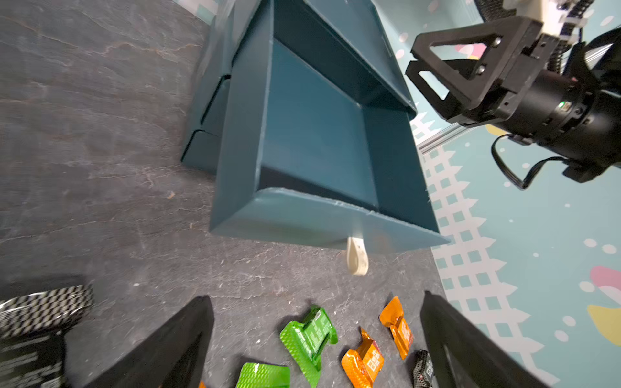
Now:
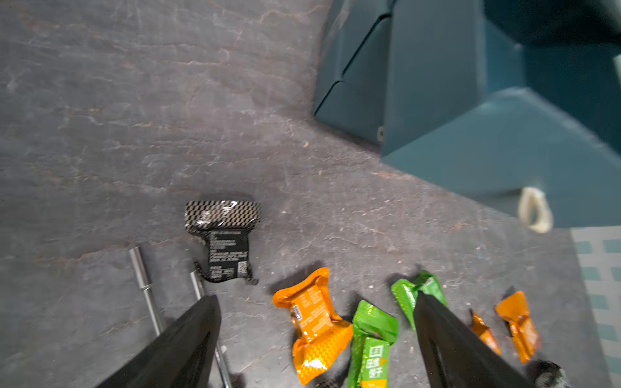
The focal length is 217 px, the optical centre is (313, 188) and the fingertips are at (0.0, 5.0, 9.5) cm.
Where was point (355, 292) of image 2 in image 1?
[239, 355]
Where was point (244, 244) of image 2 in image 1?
[56, 352]
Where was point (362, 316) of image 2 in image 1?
[246, 382]
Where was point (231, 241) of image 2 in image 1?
[27, 355]
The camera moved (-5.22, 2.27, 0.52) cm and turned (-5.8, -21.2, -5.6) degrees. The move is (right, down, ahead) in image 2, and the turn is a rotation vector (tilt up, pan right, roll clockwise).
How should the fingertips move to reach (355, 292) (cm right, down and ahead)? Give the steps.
Same point in image 1: (239, 355)
Lens distortion: small
With the camera's turn undone = (239, 355) rotated by (5.8, 21.2, 5.6) degrees = (311, 310)
Parallax in x = 311 - 355 = -44 px
Pixels from centre = 311 - 313 = -2 px
Depth = (focal length · move right - pixels from centre · move ahead) / parallax = (217 · (-5.22) - (-2) · 0.52) / (-44) = (-1132.74 - (-1.04)) / (-44) = -1131.7 / (-44) = 25.7 cm
Right of the camera ≈ 5.0 cm
Down from the camera ≈ 11.6 cm
From the fingertips = (right, down, depth) - fingertips = (5.0, 11.6, 25.7) - (0.0, 5.0, 9.5) = (5.0, 6.6, 16.2) cm
Is that point where the fingertips would close? no
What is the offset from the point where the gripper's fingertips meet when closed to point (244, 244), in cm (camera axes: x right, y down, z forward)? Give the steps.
Same point in image 1: (56, 352)
Lens distortion: small
With the camera's turn undone = (56, 352) rotated by (5.8, 21.2, 5.6) degrees = (193, 269)
Parallax in x = 193 - 244 = -51 px
Pixels from centre = 193 - 313 = -120 px
Depth = (focal length · move right - pixels from centre · move ahead) / parallax = (217 · (-5.22) - (-120) · 0.52) / (-51) = (-1132.74 - (-62.4)) / (-51) = -1070.34 / (-51) = 21.0 cm
Right of the camera ≈ -6.7 cm
Down from the camera ≈ 5.1 cm
From the fingertips = (right, down, depth) - fingertips = (-6.7, 5.1, 21.0) - (0.0, 5.0, 9.5) = (-6.7, 0.1, 11.5) cm
Is that point where the fingertips would close? no
